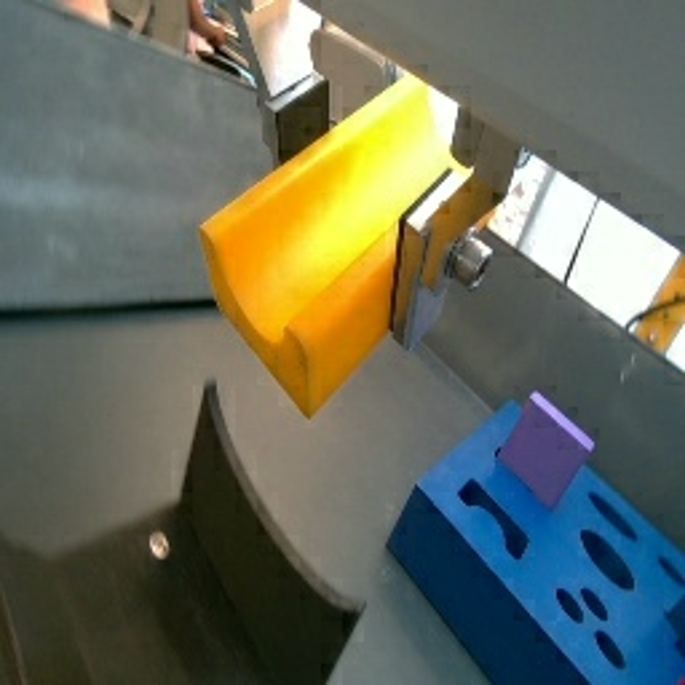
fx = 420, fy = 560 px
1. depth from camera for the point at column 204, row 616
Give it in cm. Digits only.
21.3
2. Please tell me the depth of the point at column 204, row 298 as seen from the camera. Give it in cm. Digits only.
42.0
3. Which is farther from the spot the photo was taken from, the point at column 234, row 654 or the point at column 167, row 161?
point at column 167, row 161
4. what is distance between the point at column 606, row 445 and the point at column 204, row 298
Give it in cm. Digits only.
46.5
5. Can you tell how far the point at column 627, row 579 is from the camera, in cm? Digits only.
32.6
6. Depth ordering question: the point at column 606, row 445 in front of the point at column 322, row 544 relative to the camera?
no
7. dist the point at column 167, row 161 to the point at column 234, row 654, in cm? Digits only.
34.7
